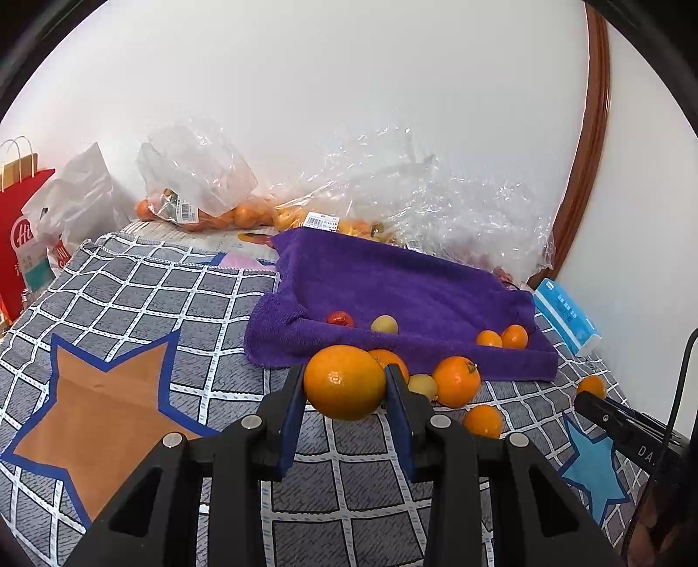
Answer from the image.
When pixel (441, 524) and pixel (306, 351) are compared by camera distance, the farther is pixel (306, 351).
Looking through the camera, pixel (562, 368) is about twenty-nine centimetres away.
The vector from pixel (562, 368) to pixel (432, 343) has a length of twenty-seven centimetres.
